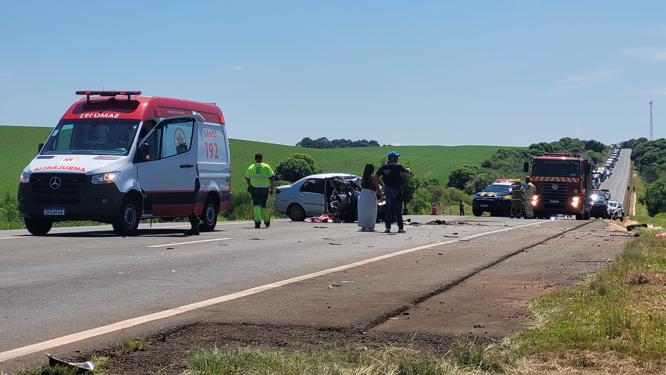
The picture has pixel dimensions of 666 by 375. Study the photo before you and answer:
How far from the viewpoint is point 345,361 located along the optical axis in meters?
3.95

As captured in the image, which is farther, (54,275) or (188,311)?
(54,275)

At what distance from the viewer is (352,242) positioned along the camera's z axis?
1337 cm

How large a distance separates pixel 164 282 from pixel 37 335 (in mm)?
2713

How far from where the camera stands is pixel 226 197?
17.1 m

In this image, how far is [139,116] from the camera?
14.2 meters

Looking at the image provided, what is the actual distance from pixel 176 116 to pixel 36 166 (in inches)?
126

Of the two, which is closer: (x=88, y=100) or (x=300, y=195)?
(x=88, y=100)

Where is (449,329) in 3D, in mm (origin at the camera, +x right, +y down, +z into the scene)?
(866, 1055, 5156)

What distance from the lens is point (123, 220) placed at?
1366 centimetres

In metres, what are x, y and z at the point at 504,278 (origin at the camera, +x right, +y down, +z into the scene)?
(2.06, 1.09, 8.30)

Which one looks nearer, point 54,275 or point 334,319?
point 334,319

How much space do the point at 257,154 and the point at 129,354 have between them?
1476cm

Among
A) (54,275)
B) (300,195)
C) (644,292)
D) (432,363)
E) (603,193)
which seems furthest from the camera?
(603,193)

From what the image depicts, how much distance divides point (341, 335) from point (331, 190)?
17452mm

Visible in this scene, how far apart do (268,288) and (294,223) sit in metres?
13.3

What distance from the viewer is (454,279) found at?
807cm

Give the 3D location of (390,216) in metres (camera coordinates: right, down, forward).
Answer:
(1.42, 0.71, 16.91)

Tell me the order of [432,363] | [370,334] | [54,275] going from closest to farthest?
[432,363], [370,334], [54,275]

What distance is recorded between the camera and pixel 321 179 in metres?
22.3

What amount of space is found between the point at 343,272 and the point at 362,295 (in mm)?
1863

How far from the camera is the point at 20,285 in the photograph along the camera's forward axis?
7250mm

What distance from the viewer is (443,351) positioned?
4.38m
